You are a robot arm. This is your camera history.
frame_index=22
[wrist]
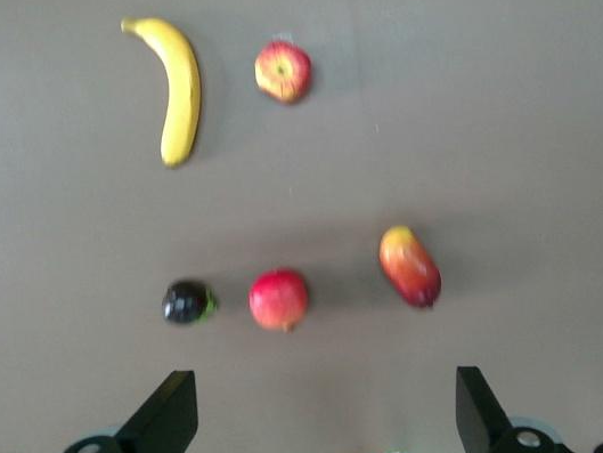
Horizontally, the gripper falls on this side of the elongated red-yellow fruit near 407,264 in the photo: left
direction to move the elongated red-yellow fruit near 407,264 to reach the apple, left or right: left
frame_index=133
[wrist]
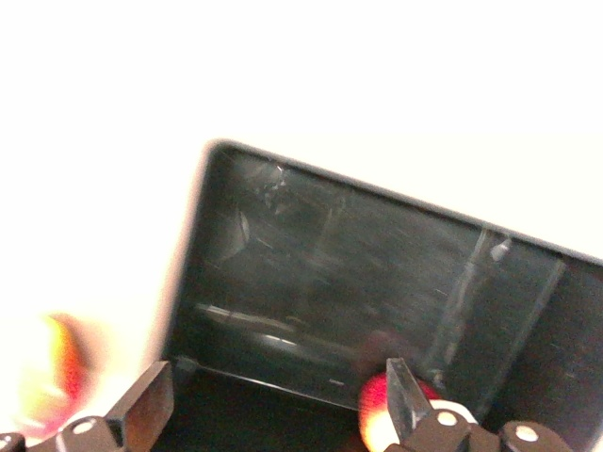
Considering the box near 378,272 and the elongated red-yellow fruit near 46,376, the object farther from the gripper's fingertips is the elongated red-yellow fruit.
